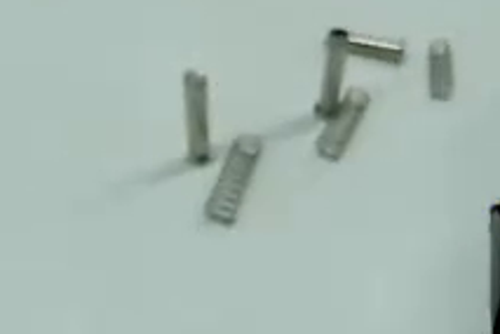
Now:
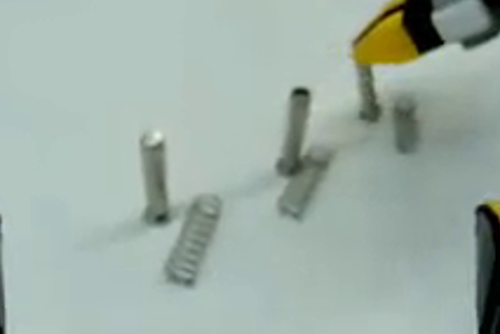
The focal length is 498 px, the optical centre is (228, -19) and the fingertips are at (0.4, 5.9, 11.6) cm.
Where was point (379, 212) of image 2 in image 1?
[414, 159]
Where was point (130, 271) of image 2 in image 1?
[169, 213]
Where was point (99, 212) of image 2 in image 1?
[138, 156]
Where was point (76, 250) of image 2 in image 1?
[114, 193]
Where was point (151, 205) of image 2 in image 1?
[192, 146]
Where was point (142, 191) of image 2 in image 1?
[183, 132]
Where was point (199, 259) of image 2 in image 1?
[239, 199]
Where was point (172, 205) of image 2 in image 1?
[213, 146]
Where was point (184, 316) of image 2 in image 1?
[221, 260]
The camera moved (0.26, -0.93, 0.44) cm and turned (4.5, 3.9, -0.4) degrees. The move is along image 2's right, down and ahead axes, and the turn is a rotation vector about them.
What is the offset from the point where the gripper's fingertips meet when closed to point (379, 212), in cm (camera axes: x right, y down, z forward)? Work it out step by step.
Same point in image 1: (414, 159)
Lens distortion: too large to triangulate
Depth ≈ 25.2 cm
Right of the camera ≈ 8.6 cm
Down from the camera ≈ 13.1 cm
Offset = (right, down, depth) − fingertips = (8.6, 13.1, 25.2) − (0.4, 5.9, 11.6) = (8.2, 7.2, 13.6) cm
Would the fingertips close on that exact spot? no
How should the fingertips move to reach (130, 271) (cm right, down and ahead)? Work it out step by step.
Same point in image 1: (169, 213)
Lens distortion: too large to triangulate
Depth ≈ 21.2 cm
Right of the camera ≈ -4.8 cm
Down from the camera ≈ 14.3 cm
Offset = (right, down, depth) − fingertips = (-4.8, 14.3, 21.2) − (0.4, 5.9, 11.6) = (-5.2, 8.4, 9.6) cm
Would the fingertips close on that exact spot? no
